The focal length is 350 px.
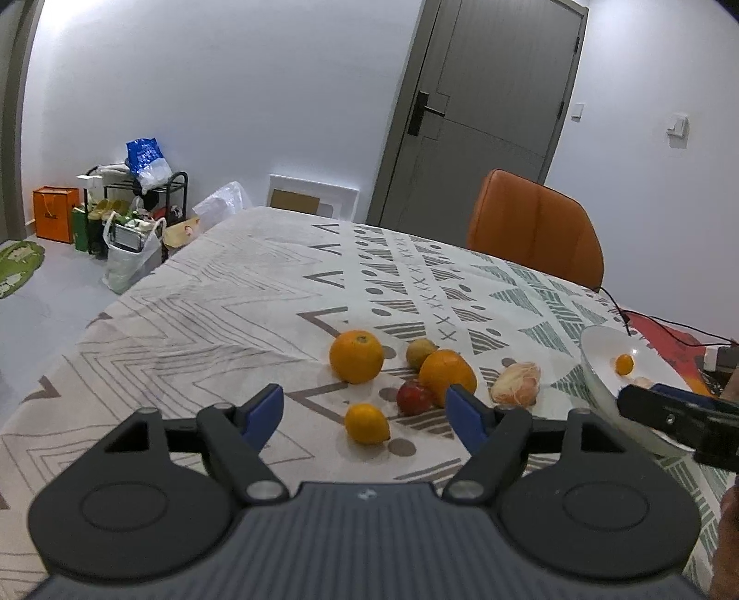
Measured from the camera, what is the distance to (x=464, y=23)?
1.221 m

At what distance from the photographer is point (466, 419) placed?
11.9cm

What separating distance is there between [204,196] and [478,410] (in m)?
1.901

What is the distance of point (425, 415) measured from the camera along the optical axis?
0.230 meters

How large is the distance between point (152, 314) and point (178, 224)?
5.091ft

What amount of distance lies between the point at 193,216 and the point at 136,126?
0.671m

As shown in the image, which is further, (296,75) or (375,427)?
(296,75)

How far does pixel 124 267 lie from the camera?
1.320 meters

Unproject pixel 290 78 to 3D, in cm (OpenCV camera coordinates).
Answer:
(-37.2, -112.1, 137.2)

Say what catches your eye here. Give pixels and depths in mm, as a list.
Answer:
- yellow-green fruit (420,353): 263 mm
- rack (134,208): 1483 mm
- red fruit (414,399): 219 mm

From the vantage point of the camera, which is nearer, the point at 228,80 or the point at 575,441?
the point at 575,441

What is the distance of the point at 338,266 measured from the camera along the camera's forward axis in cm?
39.3

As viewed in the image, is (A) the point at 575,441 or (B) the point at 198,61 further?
(B) the point at 198,61

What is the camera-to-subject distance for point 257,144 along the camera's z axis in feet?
5.041

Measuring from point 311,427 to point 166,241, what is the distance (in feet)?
5.157

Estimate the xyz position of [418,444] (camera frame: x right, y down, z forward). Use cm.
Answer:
(3.3, 8.7, 20.6)

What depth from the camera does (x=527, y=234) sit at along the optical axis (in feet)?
2.731

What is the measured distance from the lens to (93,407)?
153 mm
